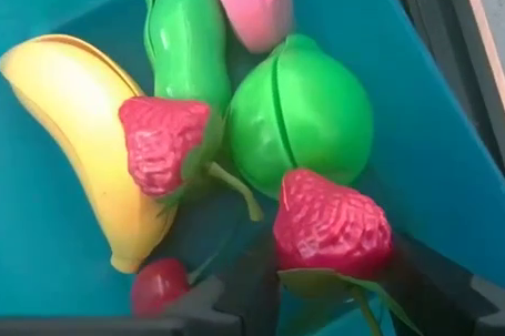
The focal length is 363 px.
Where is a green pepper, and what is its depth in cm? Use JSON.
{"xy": [301, 113], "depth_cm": 9.7}
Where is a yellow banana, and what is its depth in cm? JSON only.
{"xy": [69, 135], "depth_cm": 11.3}
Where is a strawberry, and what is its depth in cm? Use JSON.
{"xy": [162, 140], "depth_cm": 9.9}
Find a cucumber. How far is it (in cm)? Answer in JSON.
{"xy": [187, 46], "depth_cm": 11.8}
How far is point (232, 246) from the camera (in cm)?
14.5
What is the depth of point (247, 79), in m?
0.108
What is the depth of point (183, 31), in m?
0.118
